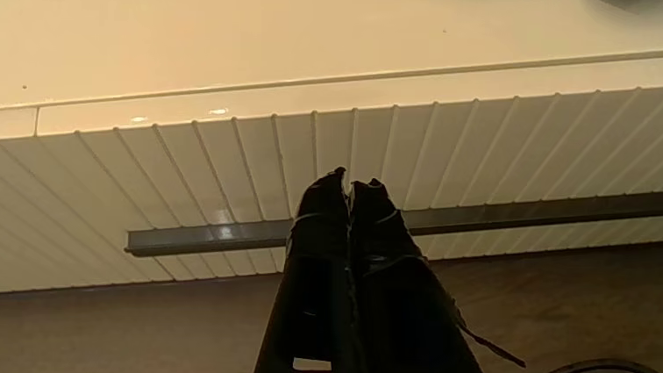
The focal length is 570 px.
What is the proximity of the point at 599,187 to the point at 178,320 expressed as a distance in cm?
47.2

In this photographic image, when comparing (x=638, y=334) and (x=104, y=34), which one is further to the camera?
(x=638, y=334)

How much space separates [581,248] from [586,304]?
0.228 ft

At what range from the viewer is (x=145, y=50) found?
397mm

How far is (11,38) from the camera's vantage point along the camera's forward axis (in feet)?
1.300

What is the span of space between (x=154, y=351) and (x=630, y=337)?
1.840 feet

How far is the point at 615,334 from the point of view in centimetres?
68.8

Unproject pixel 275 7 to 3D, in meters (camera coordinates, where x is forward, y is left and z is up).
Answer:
(0.416, 0.040, 0.127)

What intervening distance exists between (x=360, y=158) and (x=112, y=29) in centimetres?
19.9

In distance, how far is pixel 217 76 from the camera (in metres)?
0.390

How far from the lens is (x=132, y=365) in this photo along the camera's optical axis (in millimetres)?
649

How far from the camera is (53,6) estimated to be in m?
0.408

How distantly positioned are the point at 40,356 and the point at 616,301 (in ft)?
2.279

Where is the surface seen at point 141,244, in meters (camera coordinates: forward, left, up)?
(0.514, 0.174, -0.053)

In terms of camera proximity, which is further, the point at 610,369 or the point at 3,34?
the point at 610,369

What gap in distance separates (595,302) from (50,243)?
0.617m

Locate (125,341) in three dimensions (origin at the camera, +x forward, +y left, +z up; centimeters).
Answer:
(66.1, 24.5, -18.5)

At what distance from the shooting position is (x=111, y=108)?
0.376 meters

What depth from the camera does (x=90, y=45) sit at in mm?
396

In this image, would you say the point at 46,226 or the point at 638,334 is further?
the point at 638,334

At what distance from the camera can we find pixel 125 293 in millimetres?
693
